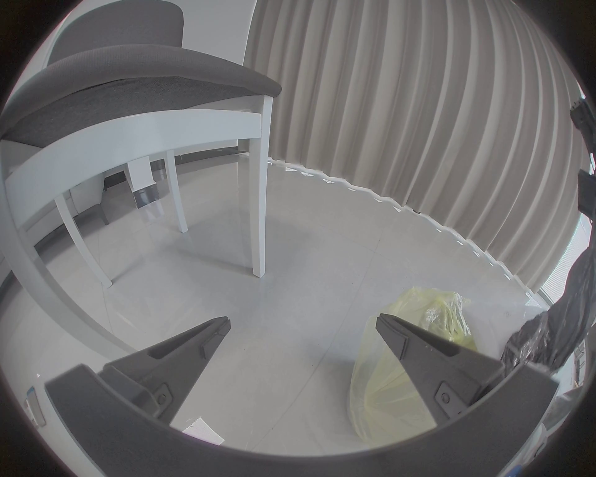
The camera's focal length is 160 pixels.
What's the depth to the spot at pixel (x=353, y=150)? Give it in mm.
That's 1126 mm.
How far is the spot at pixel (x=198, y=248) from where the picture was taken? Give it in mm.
About 496 mm from the camera.
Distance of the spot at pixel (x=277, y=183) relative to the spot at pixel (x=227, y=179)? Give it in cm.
It's about 36.3 cm.
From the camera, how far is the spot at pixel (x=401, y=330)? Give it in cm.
I'd say 6.5 cm.
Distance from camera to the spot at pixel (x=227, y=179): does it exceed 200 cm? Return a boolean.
false
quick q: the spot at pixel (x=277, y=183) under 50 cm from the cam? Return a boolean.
false
